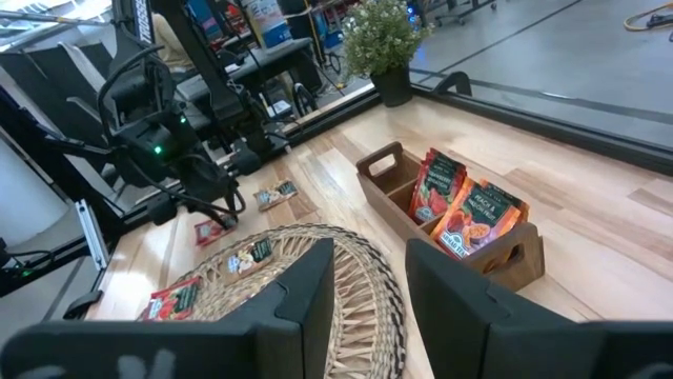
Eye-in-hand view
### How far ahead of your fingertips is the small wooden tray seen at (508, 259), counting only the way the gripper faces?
15.7 centimetres

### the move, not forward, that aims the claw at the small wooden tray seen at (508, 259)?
right: 13.6 centimetres and down: 10.1 centimetres

